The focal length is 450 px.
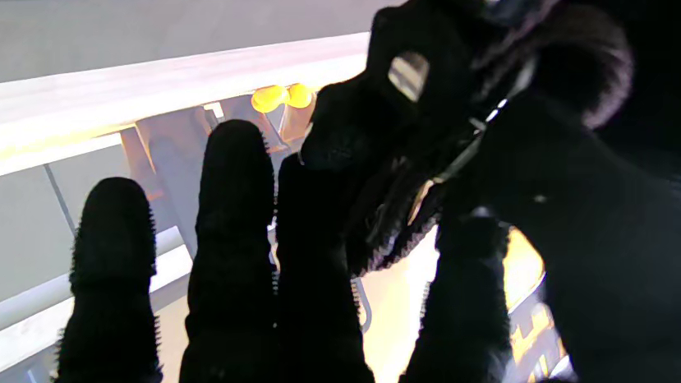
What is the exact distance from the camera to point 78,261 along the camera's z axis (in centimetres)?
10.7

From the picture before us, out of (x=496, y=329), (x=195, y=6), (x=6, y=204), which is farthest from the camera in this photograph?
(x=195, y=6)

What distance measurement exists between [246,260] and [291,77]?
472 millimetres

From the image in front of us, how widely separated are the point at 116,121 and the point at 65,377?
338mm

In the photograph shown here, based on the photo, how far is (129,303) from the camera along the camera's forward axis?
0.11m

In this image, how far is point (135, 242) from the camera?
0.366 feet

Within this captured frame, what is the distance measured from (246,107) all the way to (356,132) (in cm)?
40.1

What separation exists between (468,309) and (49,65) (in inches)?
15.20

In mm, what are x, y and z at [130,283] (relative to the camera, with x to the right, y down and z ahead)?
(-53, 23, 108)

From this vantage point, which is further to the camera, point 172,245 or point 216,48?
point 216,48

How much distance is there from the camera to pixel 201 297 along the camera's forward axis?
0.333 feet

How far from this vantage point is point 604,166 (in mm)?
70

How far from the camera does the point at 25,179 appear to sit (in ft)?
1.07

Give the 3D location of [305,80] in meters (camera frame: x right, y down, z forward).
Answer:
(-0.046, -0.141, 0.564)

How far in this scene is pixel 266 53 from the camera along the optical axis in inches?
20.77

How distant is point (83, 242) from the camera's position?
0.11 m

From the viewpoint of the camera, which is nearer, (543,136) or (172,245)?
(543,136)
